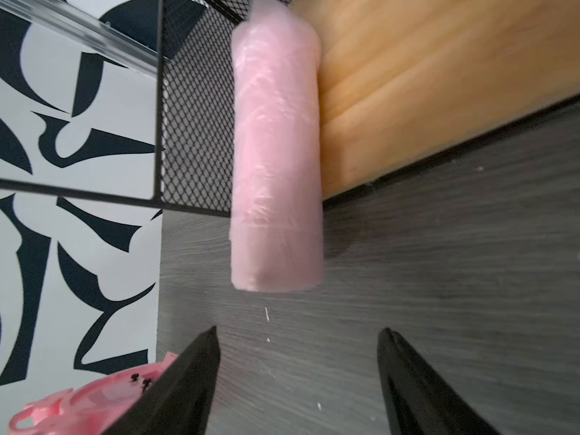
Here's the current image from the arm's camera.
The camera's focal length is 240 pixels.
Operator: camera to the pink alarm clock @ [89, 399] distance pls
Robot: 0.224m
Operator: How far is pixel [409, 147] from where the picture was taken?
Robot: 0.113m
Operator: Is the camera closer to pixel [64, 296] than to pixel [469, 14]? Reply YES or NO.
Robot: NO
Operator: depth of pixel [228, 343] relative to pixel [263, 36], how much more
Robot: 0.093m
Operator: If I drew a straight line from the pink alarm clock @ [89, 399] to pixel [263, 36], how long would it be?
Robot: 0.308m
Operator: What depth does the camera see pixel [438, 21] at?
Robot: 0.105m
